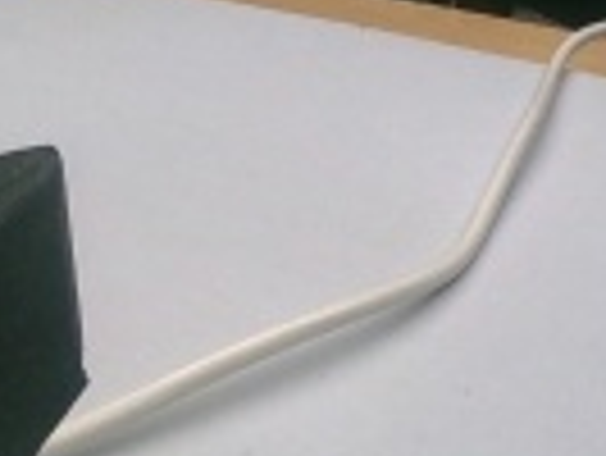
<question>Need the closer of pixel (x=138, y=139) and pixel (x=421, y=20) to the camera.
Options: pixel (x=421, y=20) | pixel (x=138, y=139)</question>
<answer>pixel (x=138, y=139)</answer>
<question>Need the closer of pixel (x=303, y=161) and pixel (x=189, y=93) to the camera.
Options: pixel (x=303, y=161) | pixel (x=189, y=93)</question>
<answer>pixel (x=303, y=161)</answer>
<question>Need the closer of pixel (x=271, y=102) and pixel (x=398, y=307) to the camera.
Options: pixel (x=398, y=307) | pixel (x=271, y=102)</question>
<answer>pixel (x=398, y=307)</answer>
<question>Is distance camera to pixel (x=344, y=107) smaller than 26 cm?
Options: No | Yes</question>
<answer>No</answer>
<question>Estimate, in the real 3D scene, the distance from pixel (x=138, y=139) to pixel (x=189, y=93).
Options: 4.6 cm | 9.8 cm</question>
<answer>4.6 cm</answer>
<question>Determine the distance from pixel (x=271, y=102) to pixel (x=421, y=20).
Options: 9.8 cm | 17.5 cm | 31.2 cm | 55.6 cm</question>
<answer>17.5 cm</answer>
